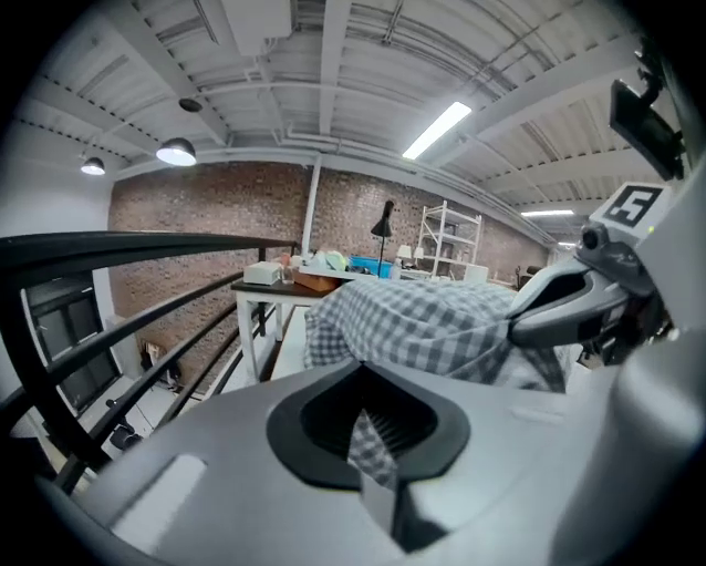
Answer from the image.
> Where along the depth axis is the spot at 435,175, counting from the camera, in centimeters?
257.3 centimeters.
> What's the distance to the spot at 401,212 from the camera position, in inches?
117.8 inches.
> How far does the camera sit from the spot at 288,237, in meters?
2.778 meters.
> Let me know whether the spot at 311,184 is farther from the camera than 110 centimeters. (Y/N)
Y.
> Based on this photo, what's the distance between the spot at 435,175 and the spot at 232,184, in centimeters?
371.1 centimeters.
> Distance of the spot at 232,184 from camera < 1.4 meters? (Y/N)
N.
